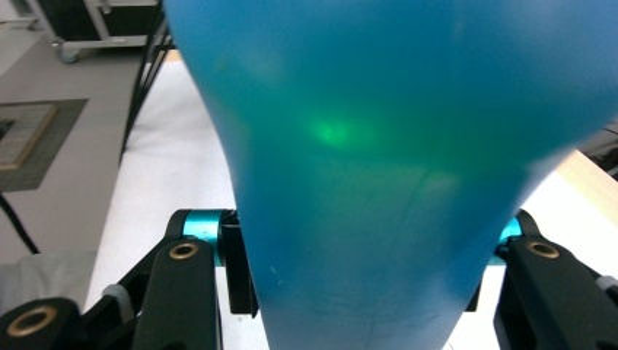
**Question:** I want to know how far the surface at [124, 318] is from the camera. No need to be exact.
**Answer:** Looks like 67 millimetres.

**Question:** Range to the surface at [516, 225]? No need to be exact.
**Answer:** 83 millimetres, roughly.

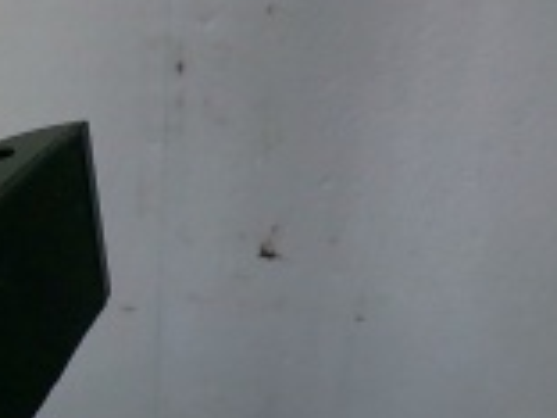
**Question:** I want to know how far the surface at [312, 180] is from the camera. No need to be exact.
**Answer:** Looks like 289 millimetres.

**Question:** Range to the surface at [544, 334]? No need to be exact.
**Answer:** 290 millimetres, roughly.

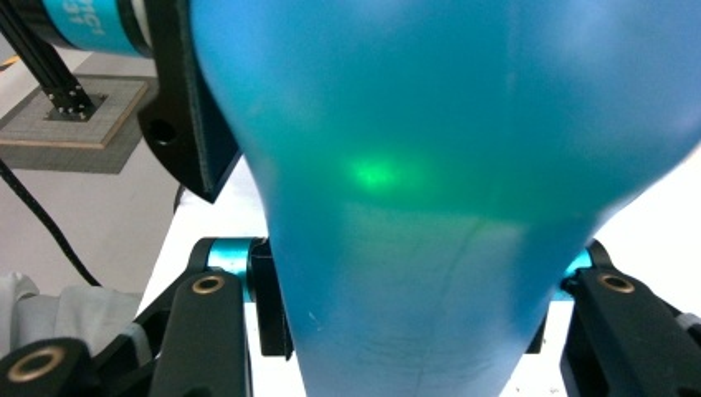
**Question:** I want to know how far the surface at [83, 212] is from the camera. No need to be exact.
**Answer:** Looks like 1145 millimetres.

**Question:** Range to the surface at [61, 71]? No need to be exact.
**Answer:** 1308 millimetres, roughly.

